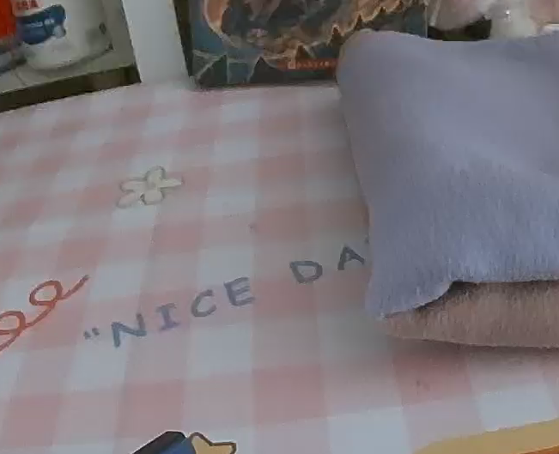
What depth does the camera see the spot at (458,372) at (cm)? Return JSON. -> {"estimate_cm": 21.9}
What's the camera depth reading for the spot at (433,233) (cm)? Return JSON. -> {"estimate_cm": 19.9}
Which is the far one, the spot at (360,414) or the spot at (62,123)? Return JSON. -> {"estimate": "spot at (62,123)"}
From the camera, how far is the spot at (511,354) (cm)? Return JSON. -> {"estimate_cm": 22.1}
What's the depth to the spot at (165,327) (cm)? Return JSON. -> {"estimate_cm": 26.2}
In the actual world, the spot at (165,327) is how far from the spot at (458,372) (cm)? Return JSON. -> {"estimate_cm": 12.0}
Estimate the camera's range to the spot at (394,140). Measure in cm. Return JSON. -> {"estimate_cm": 24.1}
